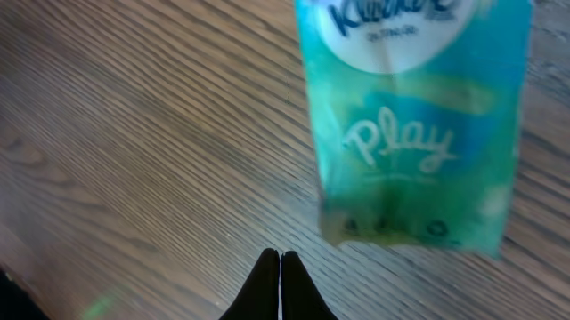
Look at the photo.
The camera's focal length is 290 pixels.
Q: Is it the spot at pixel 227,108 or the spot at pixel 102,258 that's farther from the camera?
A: The spot at pixel 102,258.
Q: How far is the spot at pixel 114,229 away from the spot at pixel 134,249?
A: 20 mm.
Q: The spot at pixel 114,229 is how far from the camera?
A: 193 mm.
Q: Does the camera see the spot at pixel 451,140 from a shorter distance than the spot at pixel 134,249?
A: Yes.
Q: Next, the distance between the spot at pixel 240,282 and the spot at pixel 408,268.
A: 86 mm.
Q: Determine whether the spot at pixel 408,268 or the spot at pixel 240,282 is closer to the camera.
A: The spot at pixel 408,268.
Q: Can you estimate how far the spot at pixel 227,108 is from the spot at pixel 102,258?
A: 170 mm.
